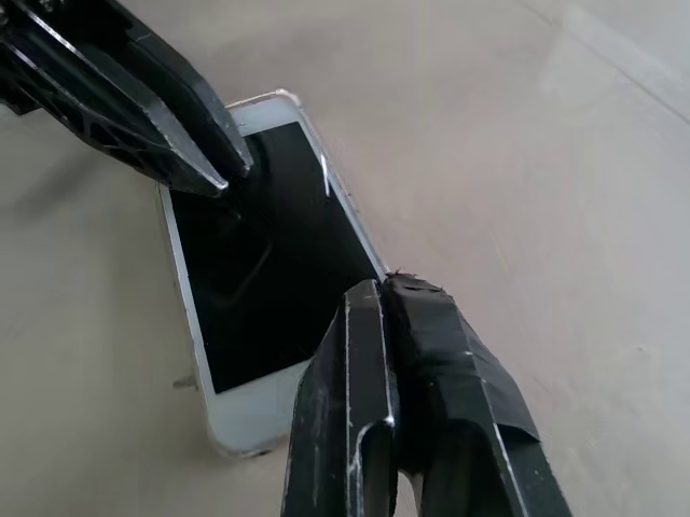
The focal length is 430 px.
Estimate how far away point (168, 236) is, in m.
0.13
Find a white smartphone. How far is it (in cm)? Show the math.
Position in the image: (266, 259)
Edge pixels: (179, 289), (373, 251)
Size in pixels = √((373 - 179)² + (289 - 251)²) = 198 px
Physical size ≈ 5.8 cm
Depth = focal length · physical size / size in pixels = 430 · 5.8 / 198 = 12.6 cm
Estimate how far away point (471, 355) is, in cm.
6.4
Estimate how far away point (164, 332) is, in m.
0.12
